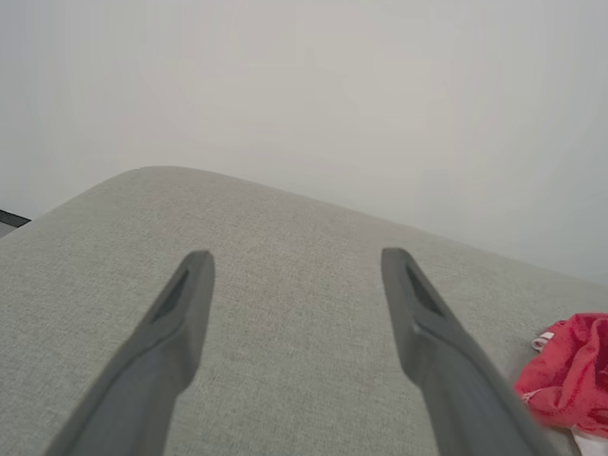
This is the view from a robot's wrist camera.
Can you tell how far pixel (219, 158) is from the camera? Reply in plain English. The range from the camera to pixel (219, 158) is 28.8 in.
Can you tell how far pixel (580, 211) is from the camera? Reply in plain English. The range from the camera to pixel (580, 211) is 25.4 in.
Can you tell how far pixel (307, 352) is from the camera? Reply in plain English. The range from the camera to pixel (307, 352) is 11.9 in.
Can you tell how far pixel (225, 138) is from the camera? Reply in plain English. The range from the camera to pixel (225, 138) is 27.9 in.
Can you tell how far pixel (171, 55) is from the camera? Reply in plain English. The range from the camera to pixel (171, 55) is 26.0 in.
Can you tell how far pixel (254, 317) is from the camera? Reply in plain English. The range from the camera to pixel (254, 317) is 12.7 in.
